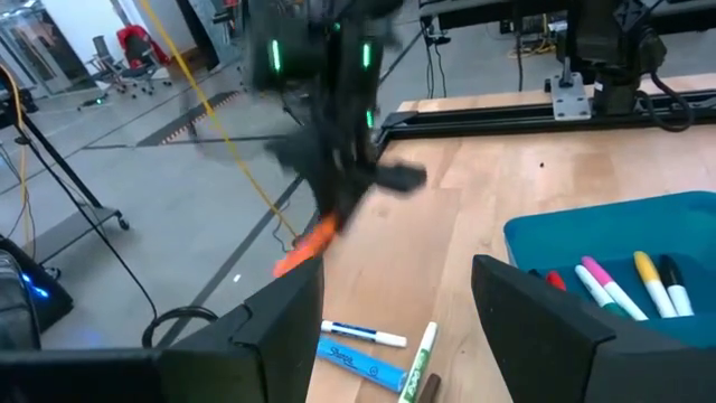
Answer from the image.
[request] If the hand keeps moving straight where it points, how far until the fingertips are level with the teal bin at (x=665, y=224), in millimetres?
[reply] Approx. 209 mm.
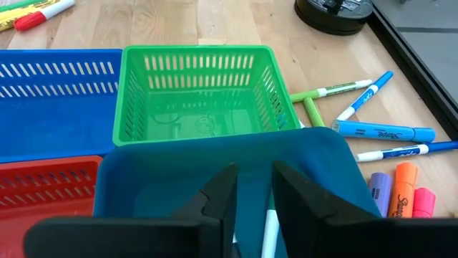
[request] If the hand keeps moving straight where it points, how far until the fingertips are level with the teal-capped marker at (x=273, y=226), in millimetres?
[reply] Approx. 59 mm.
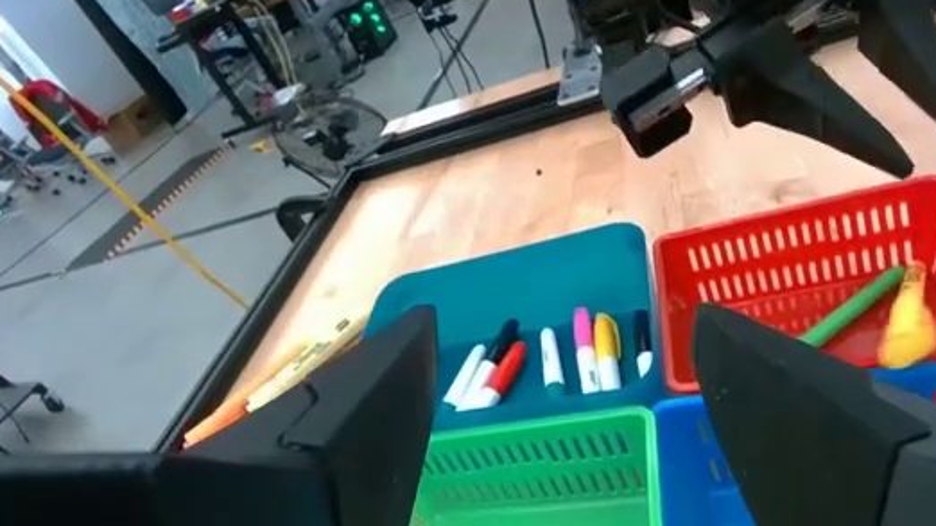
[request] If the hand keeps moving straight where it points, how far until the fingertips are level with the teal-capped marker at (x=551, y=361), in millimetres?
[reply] Approx. 215 mm.
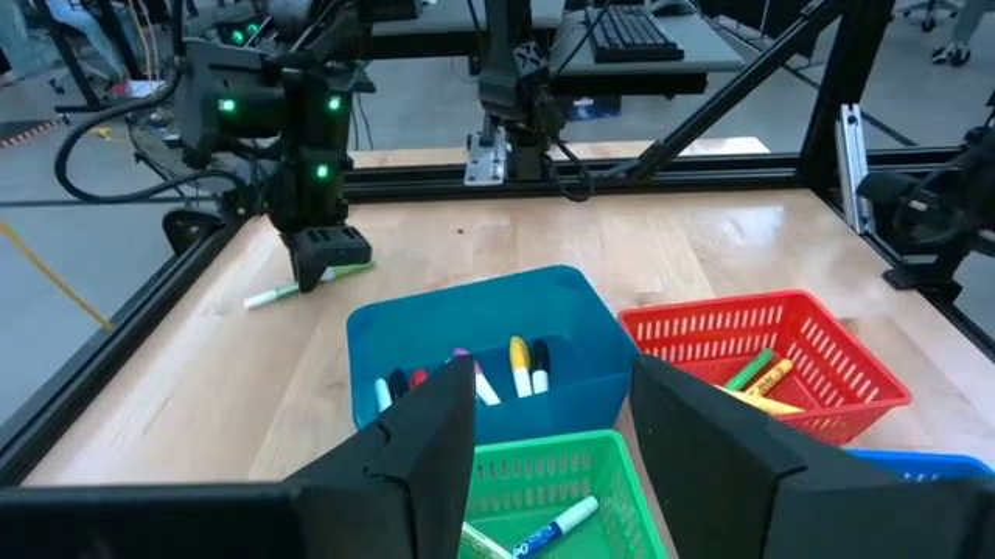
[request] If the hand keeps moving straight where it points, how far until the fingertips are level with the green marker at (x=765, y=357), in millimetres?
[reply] Approx. 251 mm.
